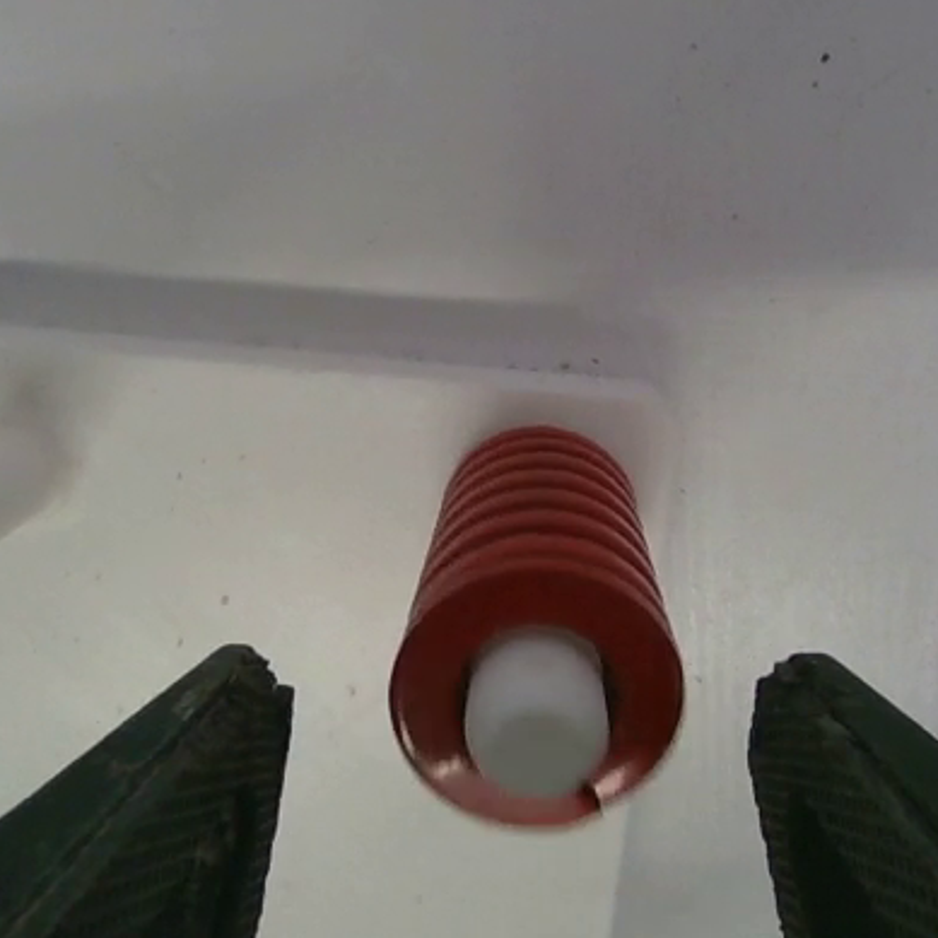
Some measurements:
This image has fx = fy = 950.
Which way and how far, horizontally and vertically, to line the fingers up with the large red spring in cm? Tell me briefly.

Approximately 0.3 cm right and 0.8 cm up.

Tell me the distance from the viewpoint to the white peg. Give it in cm. Tell me briefly.

I'd estimate 9.0 cm.

Determine the left-right offset of the white peg from the fingertips. Give it in cm. Tell me briefly.

About 0.3 cm right.

